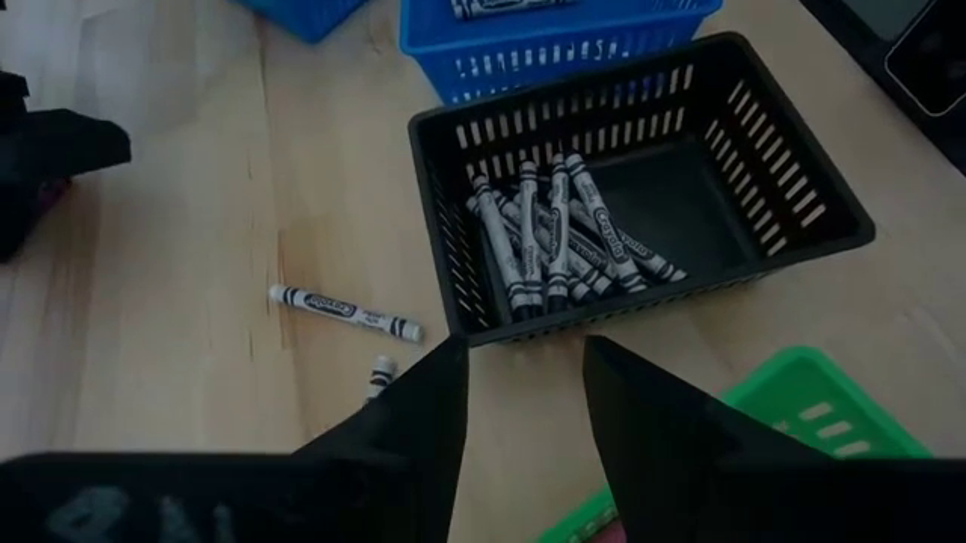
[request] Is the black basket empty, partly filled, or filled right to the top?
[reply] Partly filled
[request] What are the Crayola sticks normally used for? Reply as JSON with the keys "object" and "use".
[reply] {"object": "crayon", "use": "drawing and colouring"}
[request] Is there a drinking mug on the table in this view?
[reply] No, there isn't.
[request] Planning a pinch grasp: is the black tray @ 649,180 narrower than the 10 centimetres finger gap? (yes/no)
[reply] No
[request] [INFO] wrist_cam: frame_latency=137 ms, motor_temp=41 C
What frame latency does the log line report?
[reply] 137 ms
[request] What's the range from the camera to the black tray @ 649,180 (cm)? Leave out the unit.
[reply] 25.1
